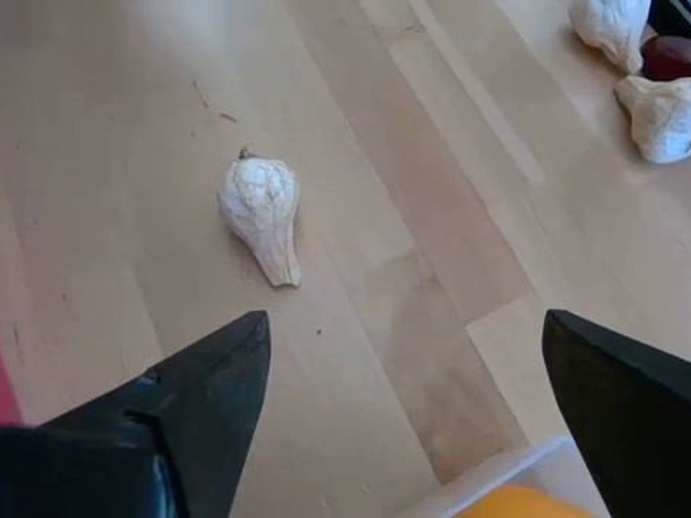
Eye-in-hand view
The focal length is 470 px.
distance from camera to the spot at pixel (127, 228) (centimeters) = 24.9
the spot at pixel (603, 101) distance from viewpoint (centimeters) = 30.2
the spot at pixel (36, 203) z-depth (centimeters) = 25.0
